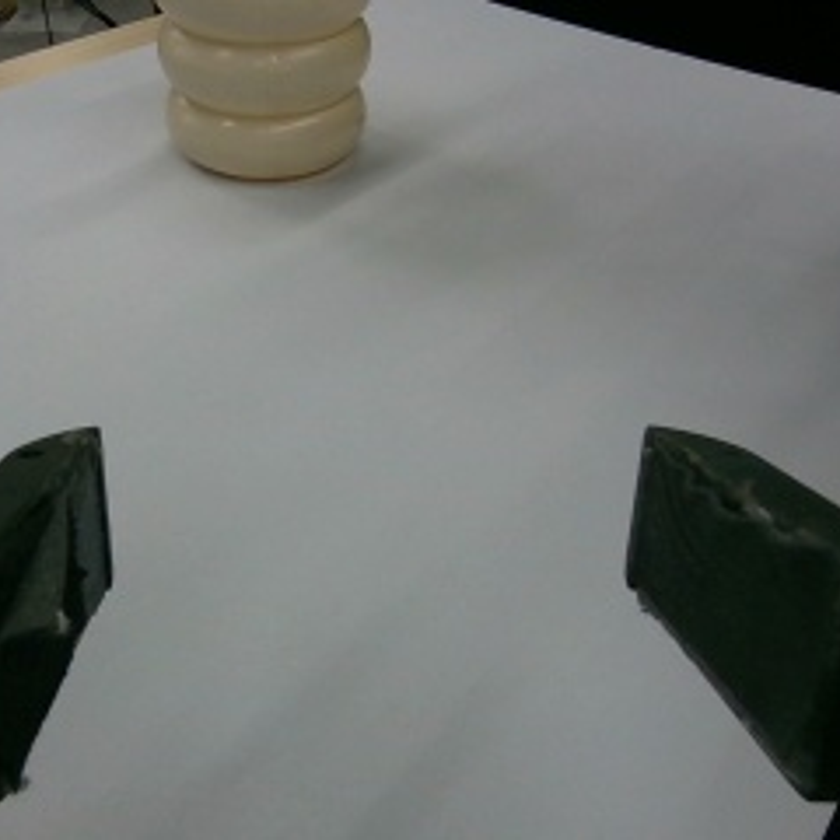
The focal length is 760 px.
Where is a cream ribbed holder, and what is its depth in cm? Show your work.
Pixel: (264, 57)
Endpoints: (173, 89), (358, 89)
Apparent span = 358 - 173 = 185 px
Physical span ≈ 8.8 cm
Depth = focal length * physical span / apparent span = 760 * 8.8 / 185 = 36.2 cm
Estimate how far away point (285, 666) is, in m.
0.201
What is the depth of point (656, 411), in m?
0.272
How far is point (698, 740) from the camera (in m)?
0.189
